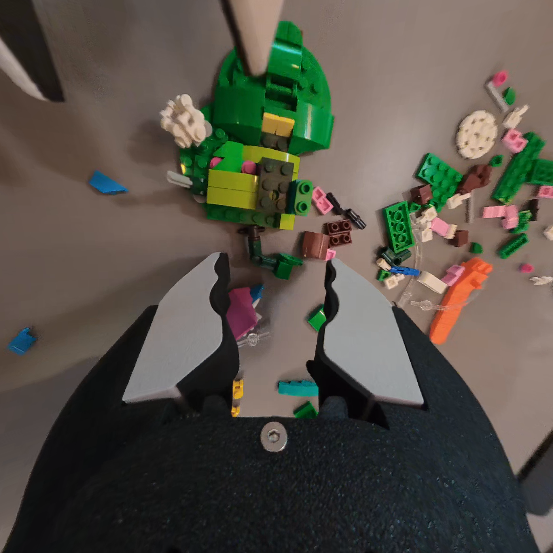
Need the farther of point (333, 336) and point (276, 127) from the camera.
point (276, 127)
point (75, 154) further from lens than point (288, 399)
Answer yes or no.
No.
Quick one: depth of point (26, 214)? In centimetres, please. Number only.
11.9
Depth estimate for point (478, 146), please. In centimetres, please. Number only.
15.6
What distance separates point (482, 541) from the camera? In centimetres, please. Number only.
3.7
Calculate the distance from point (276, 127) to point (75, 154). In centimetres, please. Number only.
10.3
